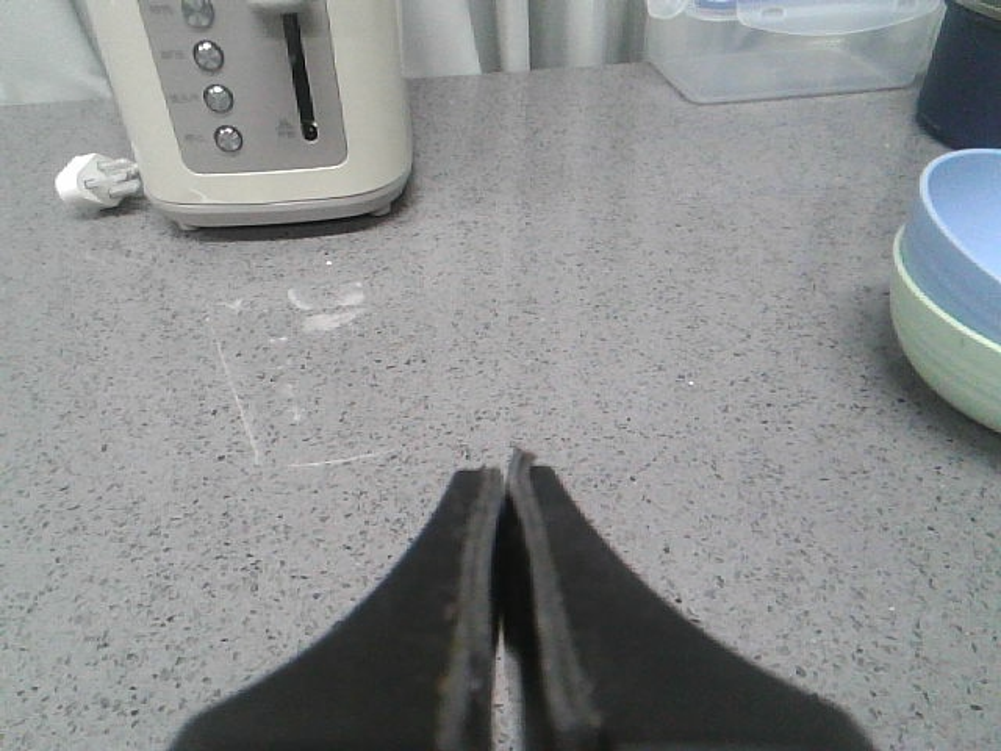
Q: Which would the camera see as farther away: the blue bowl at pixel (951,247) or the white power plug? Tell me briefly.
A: The more distant is the white power plug.
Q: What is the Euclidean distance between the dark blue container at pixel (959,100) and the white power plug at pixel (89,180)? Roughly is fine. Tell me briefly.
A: That's roughly 54 cm.
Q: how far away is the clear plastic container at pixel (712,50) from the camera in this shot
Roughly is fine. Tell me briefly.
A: It's roughly 56 cm from the lens.
